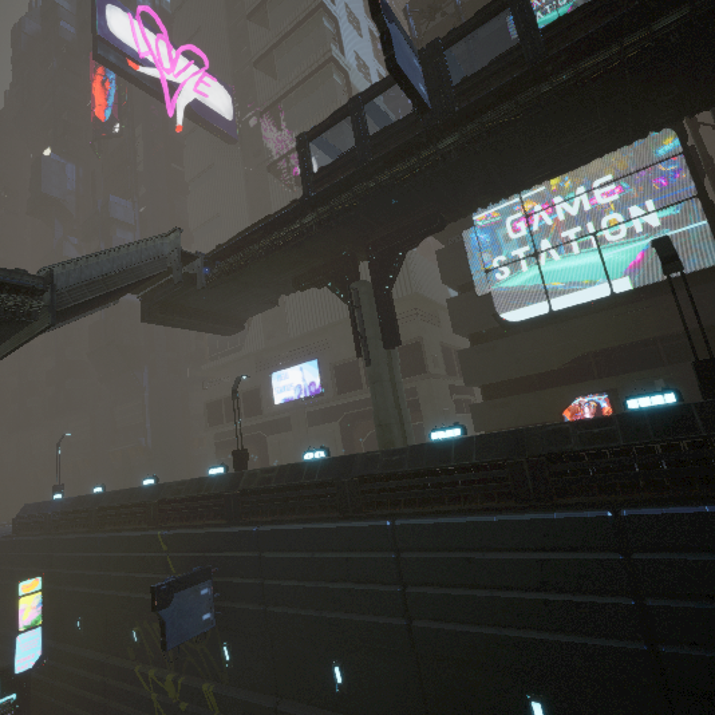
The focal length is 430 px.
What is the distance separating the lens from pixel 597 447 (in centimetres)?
1114

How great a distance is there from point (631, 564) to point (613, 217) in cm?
1581

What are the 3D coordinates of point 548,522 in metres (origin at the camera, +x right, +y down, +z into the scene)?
(4.77, 4.15, 11.02)

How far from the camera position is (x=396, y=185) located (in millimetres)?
15574

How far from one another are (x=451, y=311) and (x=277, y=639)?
17541 mm

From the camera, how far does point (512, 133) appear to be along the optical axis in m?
13.8

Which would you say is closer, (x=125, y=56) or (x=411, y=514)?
(x=411, y=514)

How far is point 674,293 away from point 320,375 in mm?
24815

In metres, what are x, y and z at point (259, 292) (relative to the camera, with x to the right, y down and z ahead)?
(-5.32, -3.49, 22.77)

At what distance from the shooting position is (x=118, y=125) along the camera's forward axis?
57217 millimetres

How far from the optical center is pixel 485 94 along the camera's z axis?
43.2 ft

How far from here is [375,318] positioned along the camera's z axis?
1830cm

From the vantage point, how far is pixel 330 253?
1979 cm

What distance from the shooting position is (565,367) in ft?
72.7

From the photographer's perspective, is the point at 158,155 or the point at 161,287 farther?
the point at 158,155

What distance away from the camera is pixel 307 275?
20938 mm

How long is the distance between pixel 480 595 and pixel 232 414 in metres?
32.0

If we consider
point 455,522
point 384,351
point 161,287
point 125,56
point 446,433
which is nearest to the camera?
point 455,522

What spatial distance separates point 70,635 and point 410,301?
29.2 metres

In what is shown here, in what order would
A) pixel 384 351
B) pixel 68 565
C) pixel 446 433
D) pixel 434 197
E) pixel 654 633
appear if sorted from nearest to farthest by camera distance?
1. pixel 654 633
2. pixel 446 433
3. pixel 434 197
4. pixel 384 351
5. pixel 68 565

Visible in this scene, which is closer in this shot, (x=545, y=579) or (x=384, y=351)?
(x=545, y=579)

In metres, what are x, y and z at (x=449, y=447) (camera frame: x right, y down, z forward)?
(2.85, 2.83, 13.57)

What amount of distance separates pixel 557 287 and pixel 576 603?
14.8 meters
